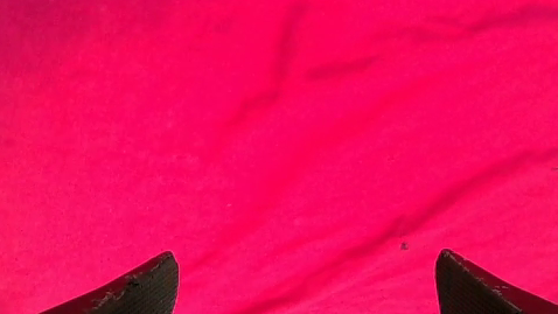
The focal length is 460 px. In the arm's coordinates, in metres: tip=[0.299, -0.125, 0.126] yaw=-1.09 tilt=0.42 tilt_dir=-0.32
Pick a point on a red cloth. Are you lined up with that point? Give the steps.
Red cloth: pixel (301, 107)
Going straight down, the gripper lands at: (240, 125)
Error right in the picture ≈ 0.034 m
Error up in the picture ≈ 0.005 m
Picture right, in the arm's axes = (cos(yaw), sin(yaw)) = (cos(-1.09), sin(-1.09)) = (0.462, -0.887)
Picture up, in the arm's axes = (-sin(yaw), cos(yaw)) = (0.887, 0.462)
Move = error right × picture right + error up × picture up = 0.034 × (0.462, -0.887) + 0.005 × (0.887, 0.462) = (0.020, -0.028) m
Goal = tip + move = (0.299, -0.125) + (0.020, -0.028) = (0.319, -0.153) m
Length of the move = √(0.020² + (-0.028)²) = 0.034 m
Lined up (within 0.02 m)? 0.034 ≥ 0.02, so no
